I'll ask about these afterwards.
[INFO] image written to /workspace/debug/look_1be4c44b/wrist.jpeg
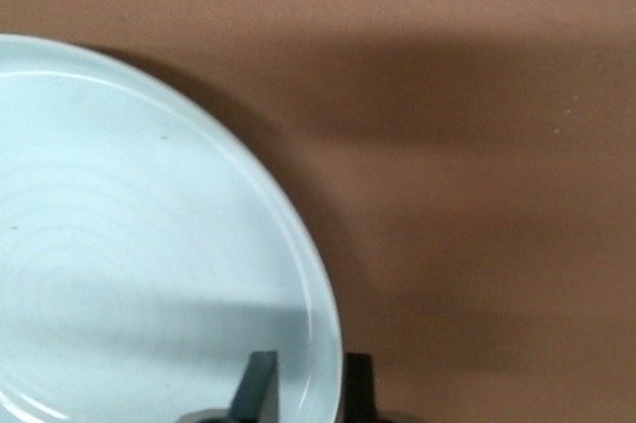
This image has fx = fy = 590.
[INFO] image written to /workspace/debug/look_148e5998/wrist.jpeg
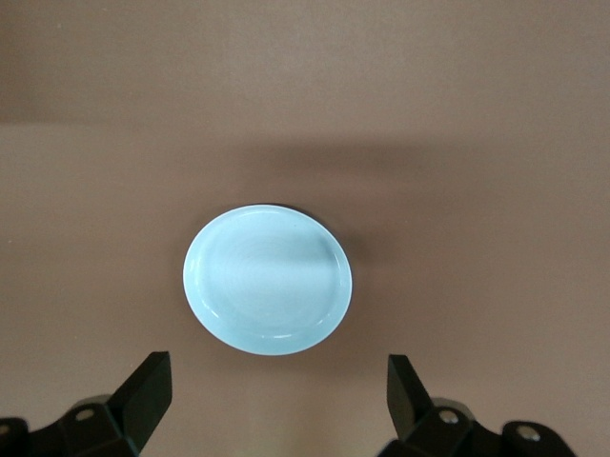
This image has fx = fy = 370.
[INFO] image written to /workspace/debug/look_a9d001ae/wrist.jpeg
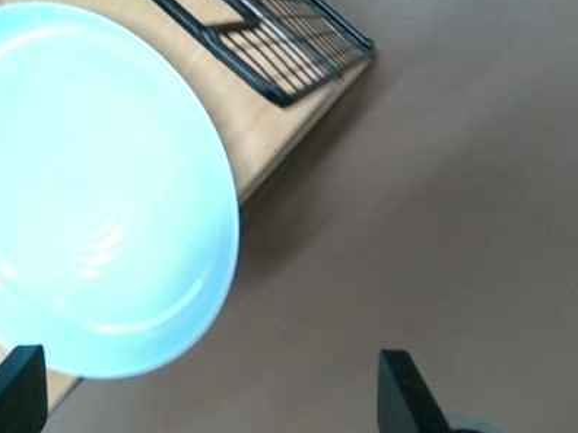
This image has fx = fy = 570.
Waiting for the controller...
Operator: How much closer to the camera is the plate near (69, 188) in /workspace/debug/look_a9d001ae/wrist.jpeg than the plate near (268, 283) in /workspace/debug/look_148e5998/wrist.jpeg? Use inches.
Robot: 5.5 inches
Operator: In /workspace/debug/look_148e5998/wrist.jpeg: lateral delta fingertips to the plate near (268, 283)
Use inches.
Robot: 1.2 inches left
